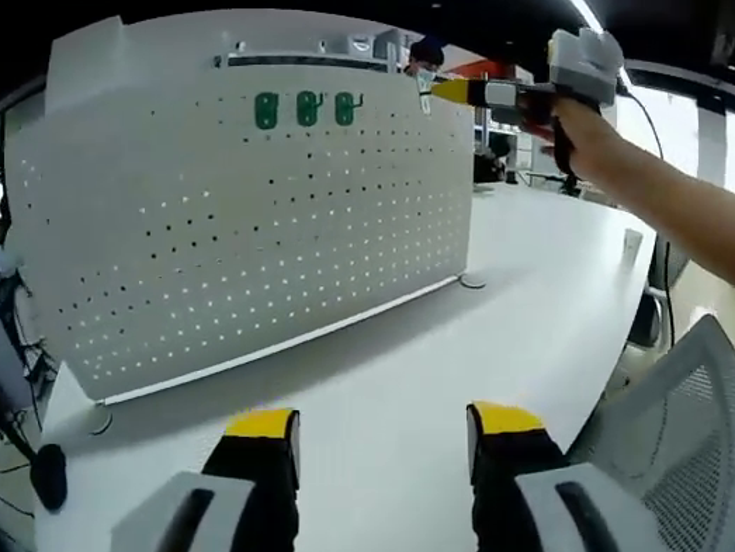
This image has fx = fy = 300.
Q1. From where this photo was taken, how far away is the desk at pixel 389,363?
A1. 14.9 in

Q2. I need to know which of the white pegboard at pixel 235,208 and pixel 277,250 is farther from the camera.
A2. Pixel 277,250

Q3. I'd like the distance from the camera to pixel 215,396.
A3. 12.6 in

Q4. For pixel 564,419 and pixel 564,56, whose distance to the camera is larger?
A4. Pixel 564,419

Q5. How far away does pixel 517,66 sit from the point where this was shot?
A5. 136.5 in

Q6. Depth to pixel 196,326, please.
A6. 12.8 in

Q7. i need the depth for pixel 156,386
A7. 12.3 in

